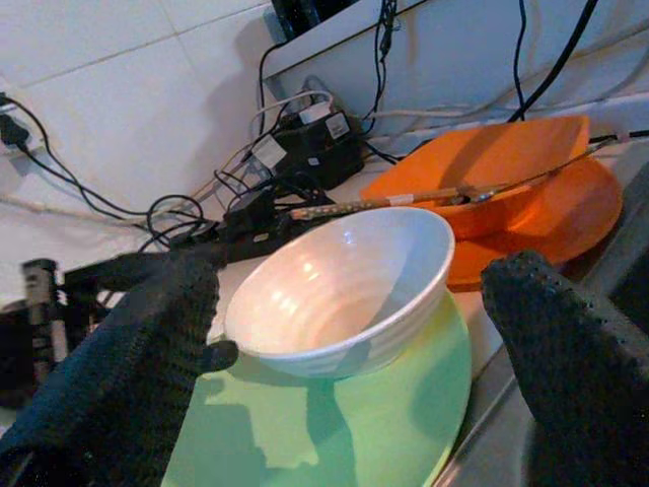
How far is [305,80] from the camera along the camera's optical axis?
0.761 meters

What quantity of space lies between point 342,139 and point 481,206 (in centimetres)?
39.2

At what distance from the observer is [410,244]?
11.31 inches

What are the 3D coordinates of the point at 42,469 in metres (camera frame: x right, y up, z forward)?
(-0.036, -0.029, 0.051)

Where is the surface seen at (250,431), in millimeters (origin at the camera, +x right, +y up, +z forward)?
(-48, -127, 264)

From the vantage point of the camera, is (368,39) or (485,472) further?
(368,39)

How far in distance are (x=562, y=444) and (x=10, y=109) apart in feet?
2.333

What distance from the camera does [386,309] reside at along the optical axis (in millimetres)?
295

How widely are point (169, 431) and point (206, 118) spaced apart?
772 millimetres

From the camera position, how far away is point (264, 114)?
820 millimetres

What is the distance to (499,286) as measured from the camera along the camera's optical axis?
0.093m

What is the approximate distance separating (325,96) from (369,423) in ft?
1.959

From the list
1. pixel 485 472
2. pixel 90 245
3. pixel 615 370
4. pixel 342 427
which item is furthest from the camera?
pixel 90 245

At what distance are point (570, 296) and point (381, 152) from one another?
60.6 centimetres

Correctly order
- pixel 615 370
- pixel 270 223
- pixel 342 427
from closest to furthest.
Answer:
pixel 615 370
pixel 342 427
pixel 270 223

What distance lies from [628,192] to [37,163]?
0.752 meters

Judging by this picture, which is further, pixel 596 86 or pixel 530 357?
pixel 596 86

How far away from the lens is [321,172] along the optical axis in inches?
25.79

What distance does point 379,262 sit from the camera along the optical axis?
0.308m

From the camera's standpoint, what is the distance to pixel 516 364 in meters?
0.088

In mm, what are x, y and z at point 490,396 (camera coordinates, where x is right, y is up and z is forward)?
(92, -86, 220)

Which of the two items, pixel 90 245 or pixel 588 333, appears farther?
pixel 90 245

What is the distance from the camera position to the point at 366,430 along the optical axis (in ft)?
0.748
